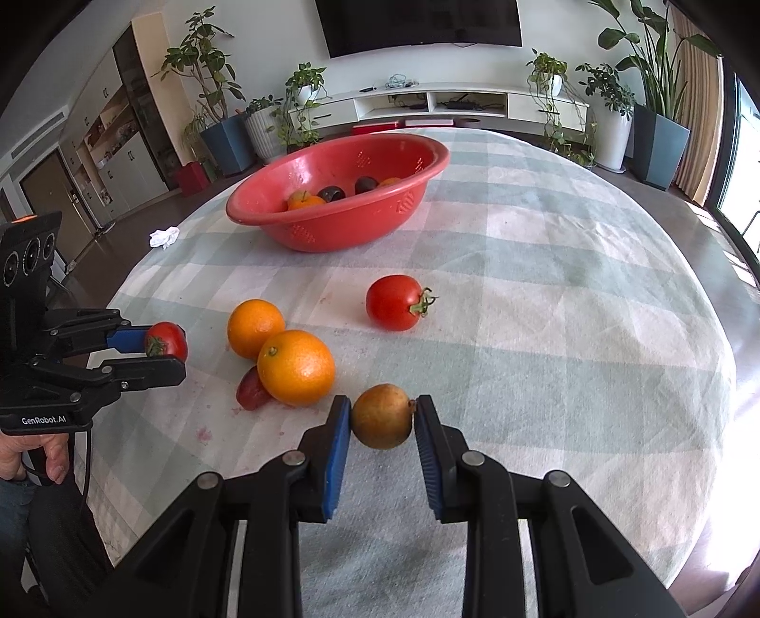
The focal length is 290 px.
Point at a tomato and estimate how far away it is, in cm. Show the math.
Pixel: (397, 301)
Edges: (371, 285), (419, 316)
Size in the image = √((419 − 371)² + (316 − 285)²) = 57 px
Real size ≈ 3.2 cm
Depth = focal length × real size / size in the image = 290 × 3.2 / 57 = 16.3 cm
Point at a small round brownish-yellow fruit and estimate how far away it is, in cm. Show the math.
Pixel: (381, 412)
Edges: (378, 449), (385, 383)
Size in the image = √((385 − 378)² + (449 − 383)²) = 66 px
Real size ≈ 2.7 cm
Depth = focal length × real size / size in the image = 290 × 2.7 / 66 = 11.9 cm
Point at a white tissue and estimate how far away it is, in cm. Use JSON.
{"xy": [162, 236], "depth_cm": 31.1}
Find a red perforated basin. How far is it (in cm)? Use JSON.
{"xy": [357, 219], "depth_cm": 18.3}
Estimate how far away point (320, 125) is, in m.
1.66
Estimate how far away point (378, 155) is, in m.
0.28
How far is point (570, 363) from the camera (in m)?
0.13
